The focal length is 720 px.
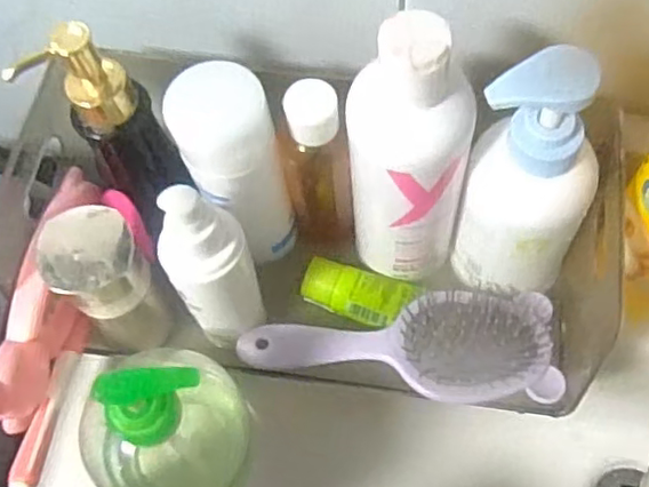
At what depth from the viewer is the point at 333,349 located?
42.0 cm

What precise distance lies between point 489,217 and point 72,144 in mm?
245

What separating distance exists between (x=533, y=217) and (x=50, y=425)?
27.9 cm

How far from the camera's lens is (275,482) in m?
0.464

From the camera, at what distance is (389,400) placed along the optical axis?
522 mm

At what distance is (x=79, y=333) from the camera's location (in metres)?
0.433

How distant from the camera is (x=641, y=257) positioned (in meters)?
0.373

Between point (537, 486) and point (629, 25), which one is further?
point (537, 486)

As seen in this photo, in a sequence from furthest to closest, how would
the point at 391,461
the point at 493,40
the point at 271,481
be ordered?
the point at 391,461 → the point at 271,481 → the point at 493,40

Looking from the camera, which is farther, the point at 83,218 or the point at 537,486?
the point at 537,486

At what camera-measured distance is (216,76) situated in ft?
1.156

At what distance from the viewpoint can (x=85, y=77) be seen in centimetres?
35.0

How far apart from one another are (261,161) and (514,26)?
0.155 metres

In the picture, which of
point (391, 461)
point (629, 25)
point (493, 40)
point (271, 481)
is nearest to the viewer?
point (629, 25)

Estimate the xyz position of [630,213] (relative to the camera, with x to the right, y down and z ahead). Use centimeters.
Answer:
(16.0, -1.6, 36.8)

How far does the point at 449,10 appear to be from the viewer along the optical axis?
1.245 feet

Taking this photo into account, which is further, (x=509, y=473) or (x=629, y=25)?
(x=509, y=473)

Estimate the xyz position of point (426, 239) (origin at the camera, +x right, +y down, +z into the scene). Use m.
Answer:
(0.060, -0.002, 0.414)

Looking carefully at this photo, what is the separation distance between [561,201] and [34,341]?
0.287m

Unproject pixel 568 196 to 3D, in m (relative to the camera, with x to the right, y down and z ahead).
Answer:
(0.123, -0.024, 0.355)

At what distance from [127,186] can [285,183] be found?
8.8 centimetres

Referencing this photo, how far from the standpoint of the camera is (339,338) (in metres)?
0.422

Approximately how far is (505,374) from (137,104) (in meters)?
0.246
